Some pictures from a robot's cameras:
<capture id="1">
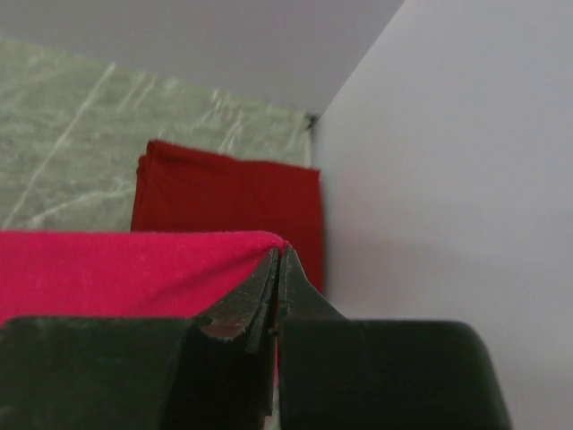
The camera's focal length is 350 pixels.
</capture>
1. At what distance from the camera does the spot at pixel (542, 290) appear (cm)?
24.4
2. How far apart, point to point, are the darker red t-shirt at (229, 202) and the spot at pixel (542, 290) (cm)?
38.8
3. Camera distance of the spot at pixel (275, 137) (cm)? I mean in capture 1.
61.6
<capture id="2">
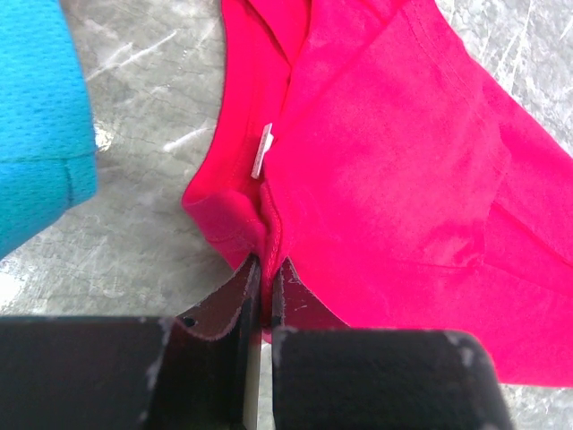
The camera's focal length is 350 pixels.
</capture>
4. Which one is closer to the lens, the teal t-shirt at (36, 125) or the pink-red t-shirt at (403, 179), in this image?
teal t-shirt
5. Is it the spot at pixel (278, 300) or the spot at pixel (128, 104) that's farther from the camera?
spot at pixel (128, 104)
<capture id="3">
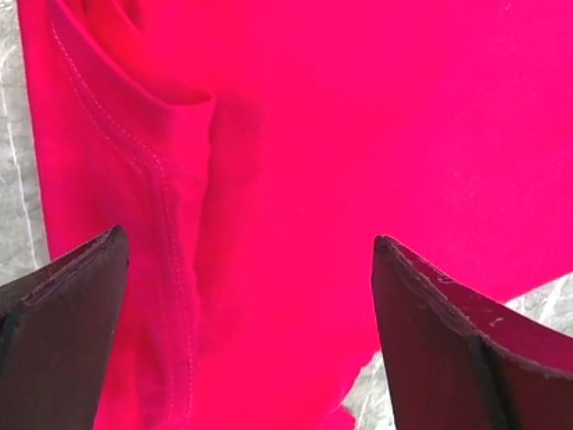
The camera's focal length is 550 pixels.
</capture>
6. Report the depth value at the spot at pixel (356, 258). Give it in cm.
29.3
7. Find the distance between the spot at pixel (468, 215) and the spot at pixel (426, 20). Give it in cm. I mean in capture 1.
24.3
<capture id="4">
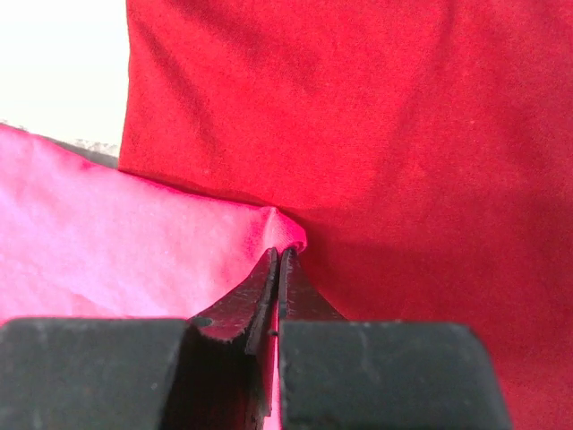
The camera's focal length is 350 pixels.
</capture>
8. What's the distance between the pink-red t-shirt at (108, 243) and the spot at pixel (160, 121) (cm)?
7.2
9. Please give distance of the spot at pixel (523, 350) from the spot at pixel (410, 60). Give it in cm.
12.1
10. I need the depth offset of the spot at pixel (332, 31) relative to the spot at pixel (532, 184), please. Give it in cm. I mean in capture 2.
-13.4
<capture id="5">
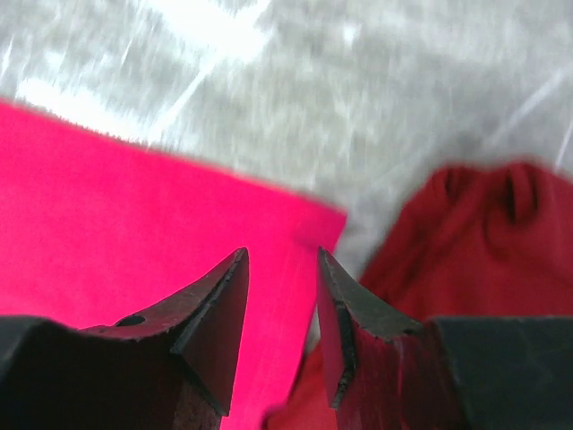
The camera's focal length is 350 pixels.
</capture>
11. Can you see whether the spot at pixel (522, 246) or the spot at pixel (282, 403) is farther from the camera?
spot at pixel (282, 403)
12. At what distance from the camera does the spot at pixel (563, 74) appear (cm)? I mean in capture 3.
31.9
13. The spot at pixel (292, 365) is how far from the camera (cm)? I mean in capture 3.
29.3
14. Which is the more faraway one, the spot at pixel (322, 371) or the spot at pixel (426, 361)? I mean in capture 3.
spot at pixel (322, 371)
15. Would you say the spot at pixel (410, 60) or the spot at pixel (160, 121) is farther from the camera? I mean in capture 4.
spot at pixel (160, 121)
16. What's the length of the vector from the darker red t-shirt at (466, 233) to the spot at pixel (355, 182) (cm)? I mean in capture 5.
5.3
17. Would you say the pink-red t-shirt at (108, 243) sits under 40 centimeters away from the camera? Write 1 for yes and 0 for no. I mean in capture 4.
1
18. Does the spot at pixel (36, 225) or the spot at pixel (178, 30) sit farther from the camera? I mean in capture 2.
spot at pixel (178, 30)
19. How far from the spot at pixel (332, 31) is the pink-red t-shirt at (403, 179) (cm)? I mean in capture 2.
11.2
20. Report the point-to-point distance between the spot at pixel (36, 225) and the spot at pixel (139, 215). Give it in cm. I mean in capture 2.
10.8
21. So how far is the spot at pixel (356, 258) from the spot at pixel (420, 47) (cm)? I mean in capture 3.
11.5
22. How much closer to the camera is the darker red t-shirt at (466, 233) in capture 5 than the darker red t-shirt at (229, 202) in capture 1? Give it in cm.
36.9
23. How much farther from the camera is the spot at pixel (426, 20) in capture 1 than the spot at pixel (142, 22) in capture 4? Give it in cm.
25.7
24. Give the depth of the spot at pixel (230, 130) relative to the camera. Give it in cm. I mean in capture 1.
58.6
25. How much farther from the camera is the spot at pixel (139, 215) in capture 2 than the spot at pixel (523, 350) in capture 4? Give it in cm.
3.4
